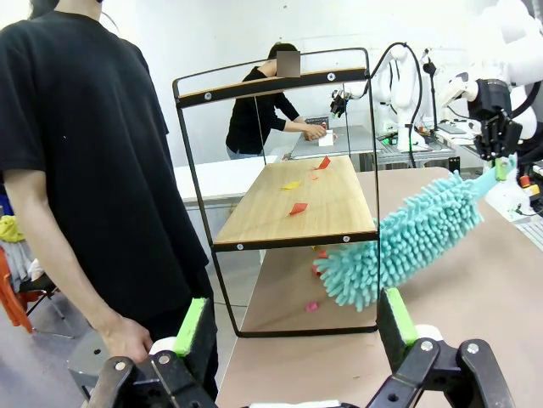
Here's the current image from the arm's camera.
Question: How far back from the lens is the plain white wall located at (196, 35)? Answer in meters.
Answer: 2.692

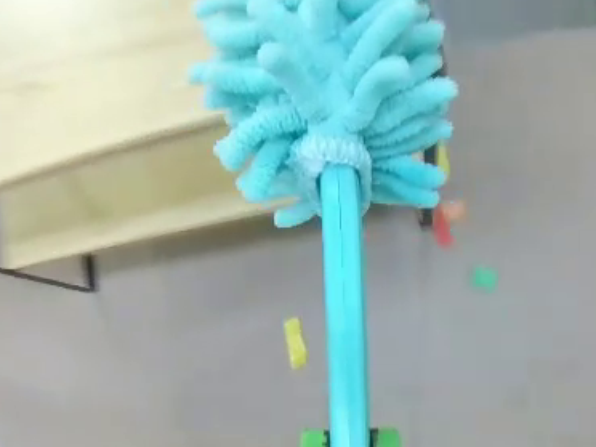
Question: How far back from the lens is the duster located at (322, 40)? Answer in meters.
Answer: 0.143

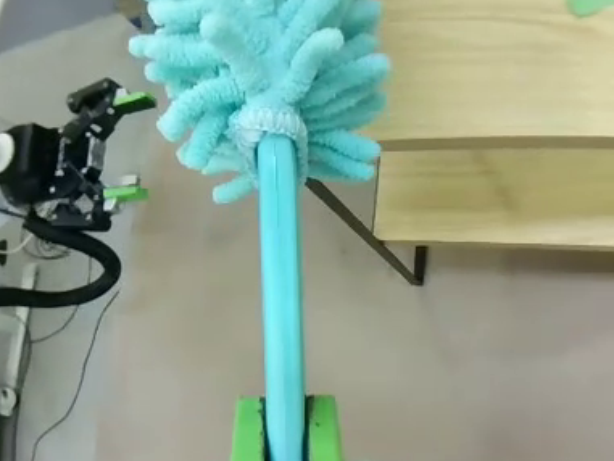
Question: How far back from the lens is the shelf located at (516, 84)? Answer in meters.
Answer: 0.264

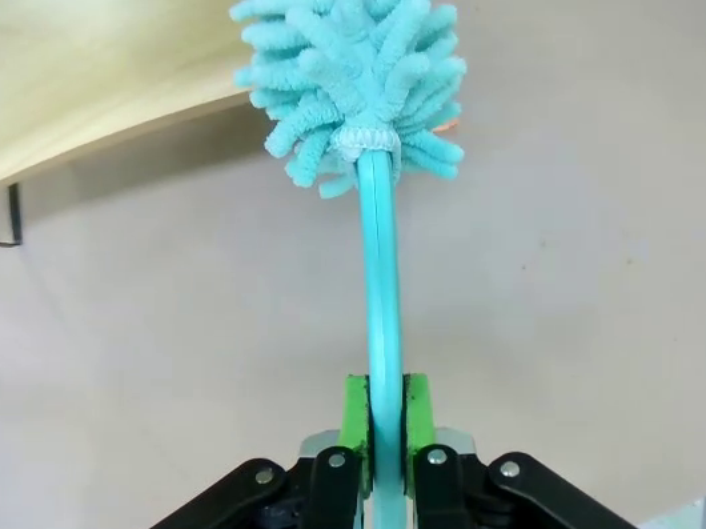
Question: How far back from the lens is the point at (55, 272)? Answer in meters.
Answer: 0.409

